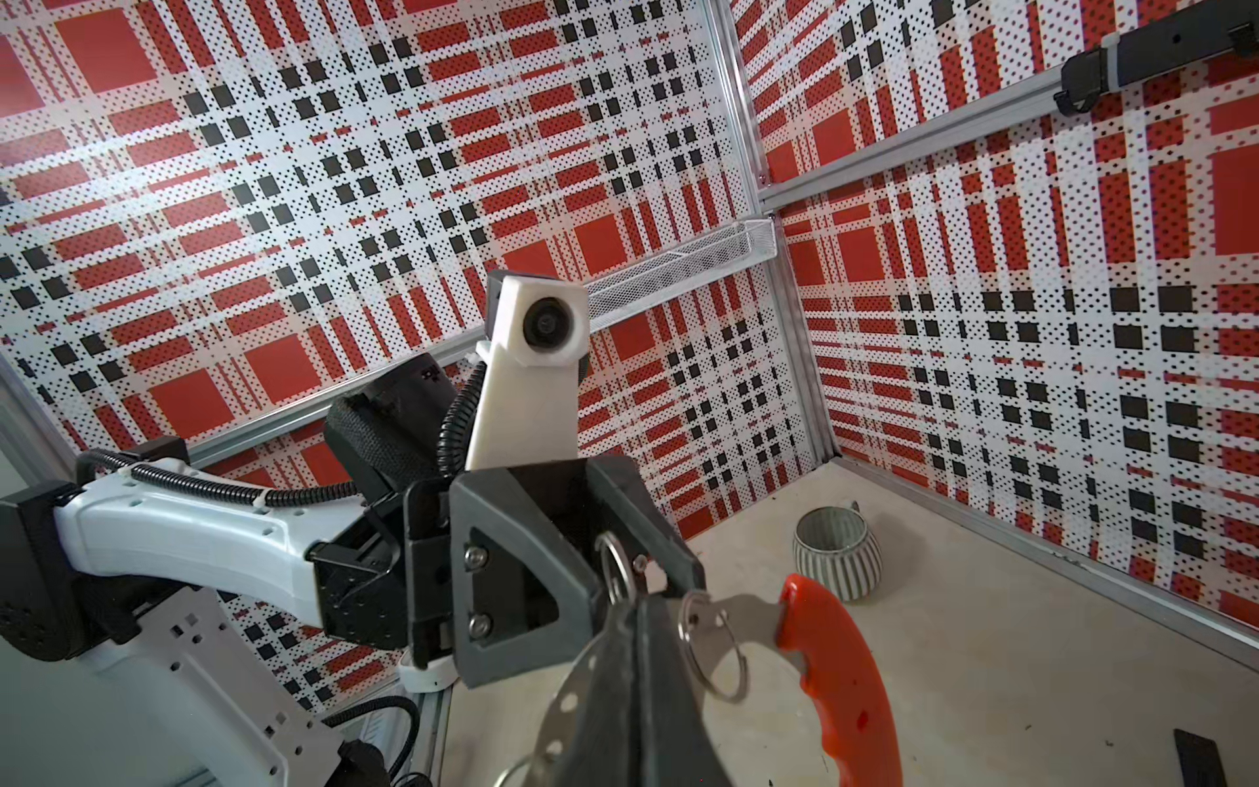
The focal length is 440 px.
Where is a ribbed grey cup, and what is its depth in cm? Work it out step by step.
Pixel: (835, 552)
Endpoints: (795, 564), (878, 545)
Span in the image = √((878 - 795)² + (564 - 545)²) = 85 px
True span ≈ 9.7 cm
Distance from the camera = focal length · true span / span in the image = 440 · 9.7 / 85 = 50.2 cm
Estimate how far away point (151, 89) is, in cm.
51.8
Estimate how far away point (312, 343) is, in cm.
60.9
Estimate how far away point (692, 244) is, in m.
0.708
